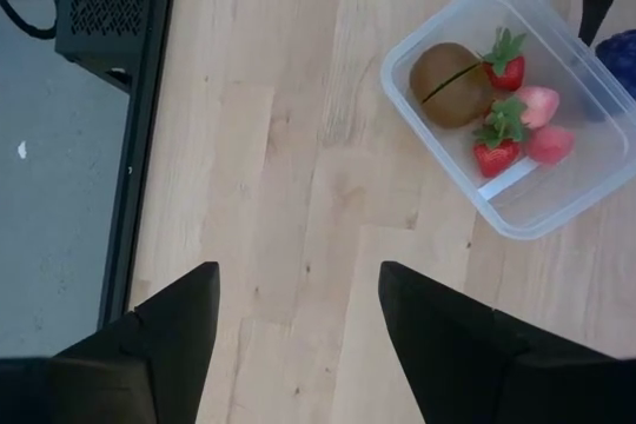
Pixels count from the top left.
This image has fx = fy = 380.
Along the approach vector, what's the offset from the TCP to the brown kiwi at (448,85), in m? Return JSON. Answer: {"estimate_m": 0.200}
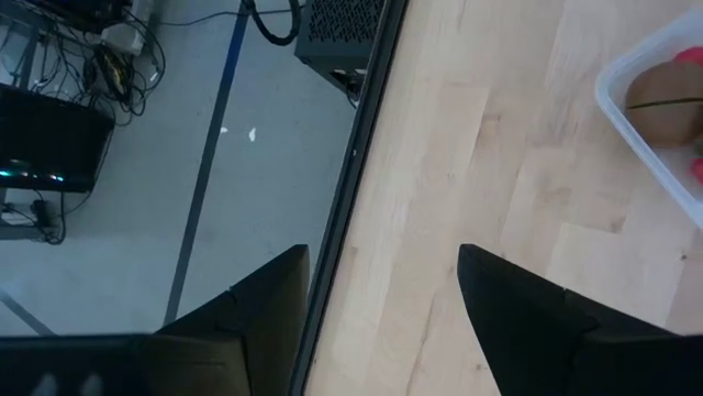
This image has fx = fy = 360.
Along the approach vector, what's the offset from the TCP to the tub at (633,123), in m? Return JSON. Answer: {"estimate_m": 0.190}
